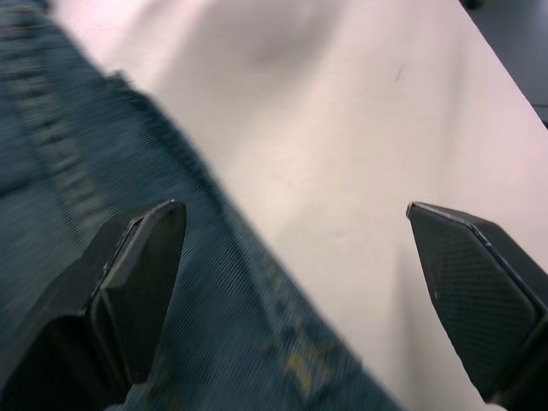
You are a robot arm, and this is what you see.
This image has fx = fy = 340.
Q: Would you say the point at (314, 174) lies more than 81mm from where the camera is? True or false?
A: True.
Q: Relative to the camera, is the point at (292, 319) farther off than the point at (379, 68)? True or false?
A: False.
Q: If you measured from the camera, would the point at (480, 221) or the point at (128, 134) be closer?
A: I'd say the point at (480, 221).
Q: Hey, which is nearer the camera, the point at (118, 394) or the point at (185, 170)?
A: Looks like the point at (118, 394).
